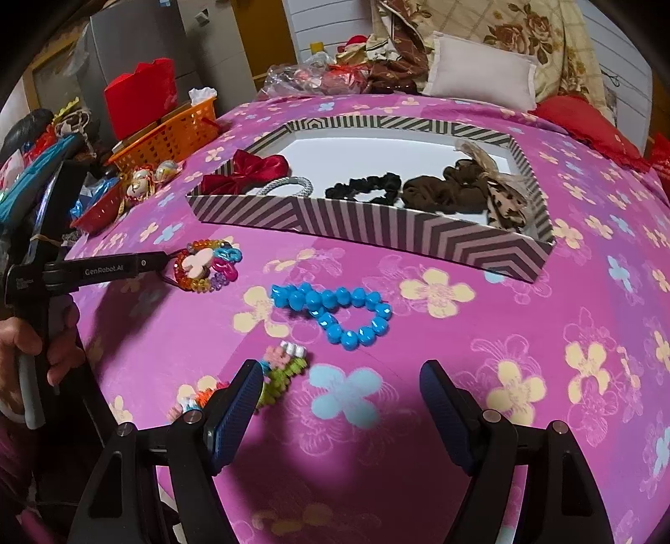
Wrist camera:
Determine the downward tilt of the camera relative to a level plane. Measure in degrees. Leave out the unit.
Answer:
47
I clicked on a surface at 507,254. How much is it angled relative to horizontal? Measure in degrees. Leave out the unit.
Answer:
87
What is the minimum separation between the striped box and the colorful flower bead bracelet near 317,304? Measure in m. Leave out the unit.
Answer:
0.040
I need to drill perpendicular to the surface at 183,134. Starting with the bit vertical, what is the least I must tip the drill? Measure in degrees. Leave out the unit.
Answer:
81
